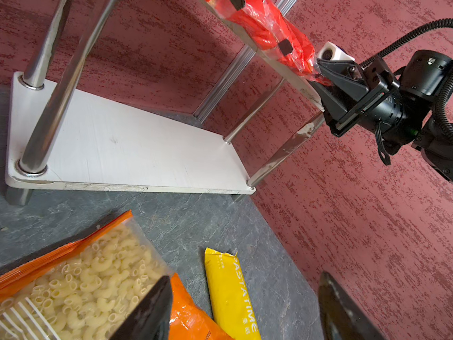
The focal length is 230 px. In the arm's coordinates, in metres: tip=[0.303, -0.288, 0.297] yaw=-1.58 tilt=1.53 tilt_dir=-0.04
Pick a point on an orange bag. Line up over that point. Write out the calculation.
Orange bag: at (196, 338)
Going straight down, the gripper lands: below the picture
Gap right in the picture: about 0.124 m
Gap up in the picture: about 0.102 m
Picture right, in the arm's axes = (cos(yaw), sin(yaw)) = (cos(-1.58), sin(-1.58)) = (-0.009, -1.000)
Picture up, in the arm's axes = (-sin(yaw), cos(yaw)) = (1.000, -0.009)
Move = gap right * picture right + gap up * picture up = 0.124 * (-0.009, -1.000) + 0.102 * (1.000, -0.009) = (0.101, -0.125) m
Target = tip + move = (0.303, -0.288) + (0.101, -0.125) = (0.404, -0.413) m
Length of the move = sqrt(0.101^2 + (-0.125)^2) = 0.161 m
Already lined up (within 0.02 m)? 0.161 >= 0.02, so no
